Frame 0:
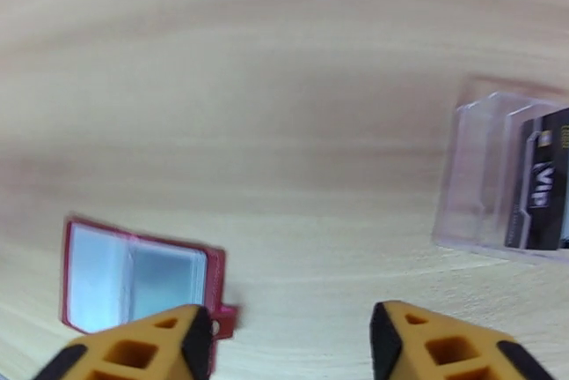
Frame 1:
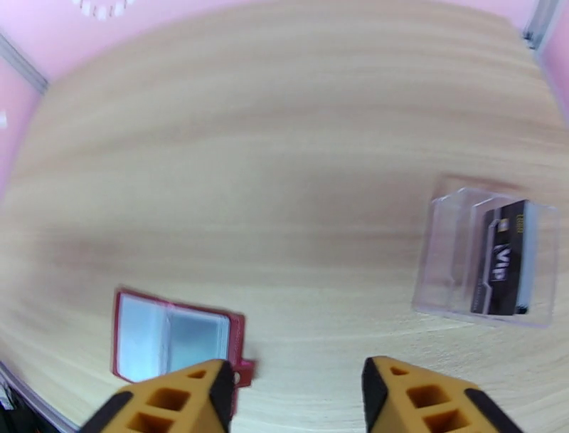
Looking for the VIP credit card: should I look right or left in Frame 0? right
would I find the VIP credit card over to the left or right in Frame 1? right
